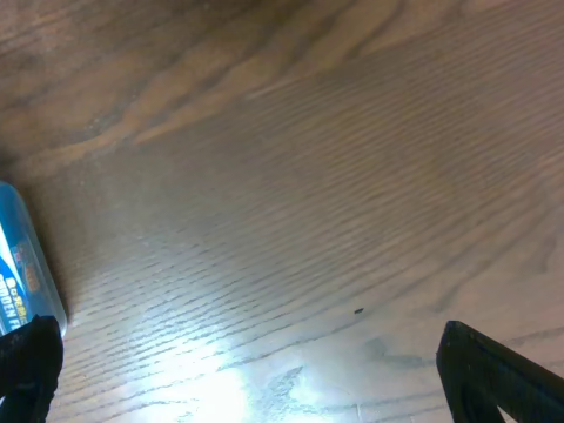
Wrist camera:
Operator: distance camera the surface at column 44, row 295
Robot: The surface at column 44, row 295 sits about 22.4 cm away.
Operator: What depth does the camera see the surface at column 512, row 33 at?
Robot: It's roughly 25.0 cm from the lens.
Operator: distance the surface at column 154, row 187 and the surface at column 44, row 295
Robot: 9.5 cm or so.
Operator: what depth is the surface at column 495, row 353 at
Robot: The camera is 8.0 cm from the surface at column 495, row 353.
Operator: What's the depth of the surface at column 201, row 102 in this frame?
Robot: The camera is 23.3 cm from the surface at column 201, row 102.
